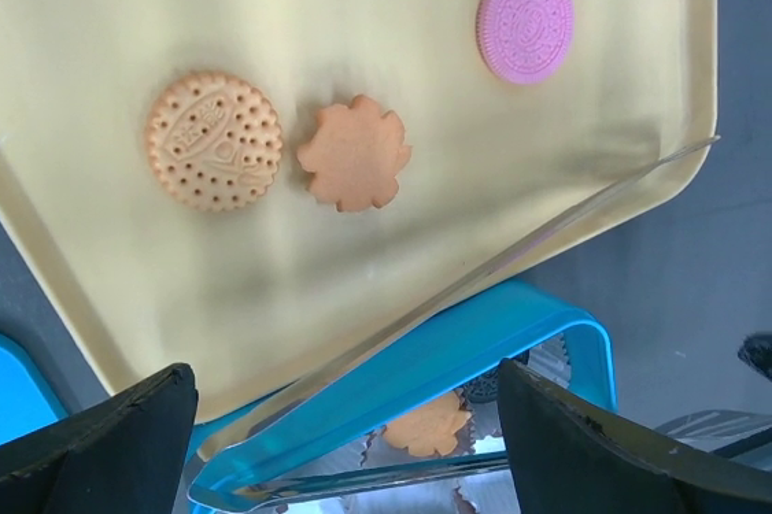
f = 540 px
Q1. To switch this shot from landscape to portrait, suppose you rotate it a quarter turn to the left, counterclockwise. Would the round dotted orange cookie at x=213, y=126 then sit above or below the flower-shaped orange cookie at x=355, y=154?
(A) below
(B) above
A1. (A)

Q2. In pixel coordinates with the origin at the top-left and y increasing downward, which has the larger y value: the flower-shaped orange cookie at x=355, y=154 or the pink cookie at x=527, y=11?
(A) the flower-shaped orange cookie
(B) the pink cookie
A2. (A)

Q3. Viewed from the camera, which direction does the round dotted orange cookie at x=213, y=126 move if it trades places with the pink cookie at x=527, y=11: left or right?
(A) right
(B) left
A3. (A)

Q4. Would pushing the flower-shaped orange cookie at x=355, y=154 toward the pink cookie at x=527, y=11 send it rightward in this image?
(A) yes
(B) no
A4. (A)

Q5. Printing this photo line by line beginning at the top, would the round dotted orange cookie at x=213, y=126 start printing earlier than the pink cookie at x=527, y=11?
(A) no
(B) yes
A5. (A)

